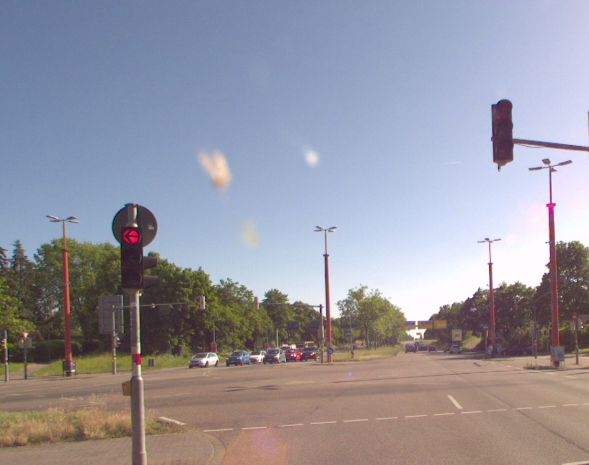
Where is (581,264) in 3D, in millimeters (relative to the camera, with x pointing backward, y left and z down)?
(-59058, -35954, 3425)

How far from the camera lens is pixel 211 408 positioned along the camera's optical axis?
1326cm

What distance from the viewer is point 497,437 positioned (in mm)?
7403

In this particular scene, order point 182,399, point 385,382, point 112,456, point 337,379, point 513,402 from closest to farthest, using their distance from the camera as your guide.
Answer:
1. point 112,456
2. point 513,402
3. point 182,399
4. point 385,382
5. point 337,379

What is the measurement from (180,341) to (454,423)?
64972mm

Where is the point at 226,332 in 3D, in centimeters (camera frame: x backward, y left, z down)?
(-7798, 971, 1490)

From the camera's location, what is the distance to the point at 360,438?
26.3 feet

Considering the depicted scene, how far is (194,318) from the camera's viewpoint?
224 ft

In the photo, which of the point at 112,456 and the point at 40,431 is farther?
the point at 40,431

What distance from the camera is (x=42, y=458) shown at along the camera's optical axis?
7852 millimetres

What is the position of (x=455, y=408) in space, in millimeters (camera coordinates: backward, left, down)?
(-11140, -3830, 4047)

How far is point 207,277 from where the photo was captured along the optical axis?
7000 cm

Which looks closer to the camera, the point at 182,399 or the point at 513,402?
the point at 513,402

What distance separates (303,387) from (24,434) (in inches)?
427

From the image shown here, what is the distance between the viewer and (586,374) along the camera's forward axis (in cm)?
2033

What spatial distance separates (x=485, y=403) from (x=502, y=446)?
18.2 ft

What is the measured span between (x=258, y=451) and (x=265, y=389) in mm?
11173

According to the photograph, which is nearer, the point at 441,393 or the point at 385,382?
the point at 441,393

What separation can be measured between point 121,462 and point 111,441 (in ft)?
6.65

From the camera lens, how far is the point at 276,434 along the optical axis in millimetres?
8856

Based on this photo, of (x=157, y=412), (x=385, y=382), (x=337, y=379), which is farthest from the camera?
(x=337, y=379)

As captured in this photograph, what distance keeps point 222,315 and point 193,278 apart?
40.6ft

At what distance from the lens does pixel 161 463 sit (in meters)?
6.95
